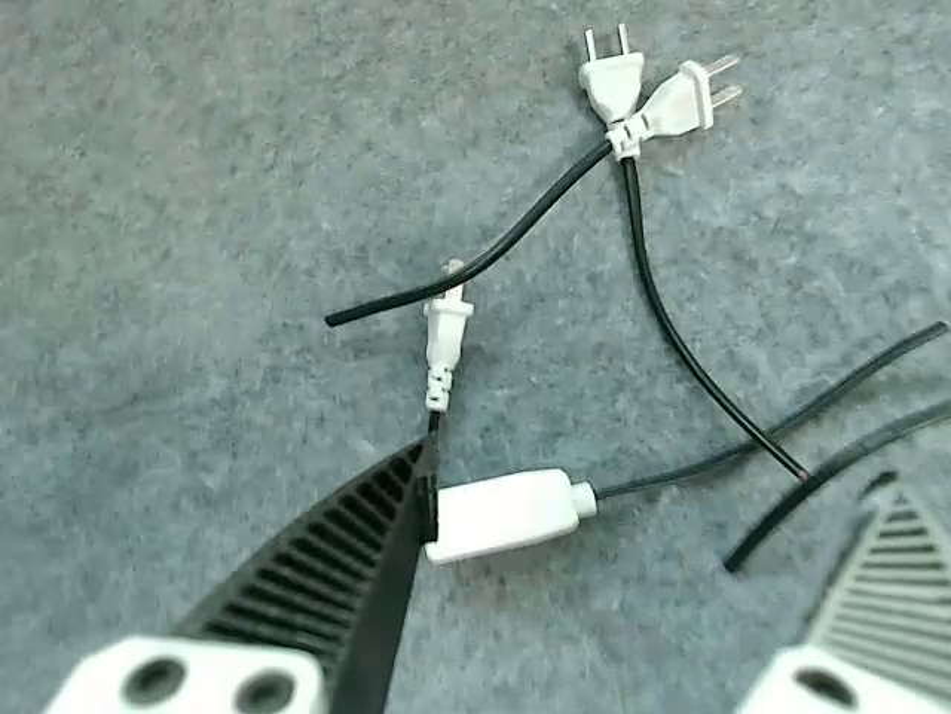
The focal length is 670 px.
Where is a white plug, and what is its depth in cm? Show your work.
Position in the image: (609, 81)
Opposite edges: (580, 70), (640, 78)
Apparent span = sqrt((640 - 580)^2 + (78 - 70)^2) = 61 px
Real span: about 2.2 cm
Depth = focal length * real span / apparent span = 670 * 2.2 / 61 = 24.2 cm
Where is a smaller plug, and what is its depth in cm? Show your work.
Position in the image: (448, 311)
Opposite edges: (448, 290), (450, 398)
Apparent span = sqrt((450 - 448)^2 + (398 - 290)^2) = 108 px
Real span: about 3.9 cm
Depth = focal length * real span / apparent span = 670 * 3.9 / 108 = 24.2 cm
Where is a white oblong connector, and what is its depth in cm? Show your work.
Position in the image: (520, 509)
Opposite edges: (500, 476), (515, 547)
Apparent span = sqrt((515 - 500)^2 + (547 - 476)^2) = 73 px
Real span: about 2.2 cm
Depth = focal length * real span / apparent span = 670 * 2.2 / 73 = 20.2 cm
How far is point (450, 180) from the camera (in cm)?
26.4
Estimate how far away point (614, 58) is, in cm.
24.8
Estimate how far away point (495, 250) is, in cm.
23.4
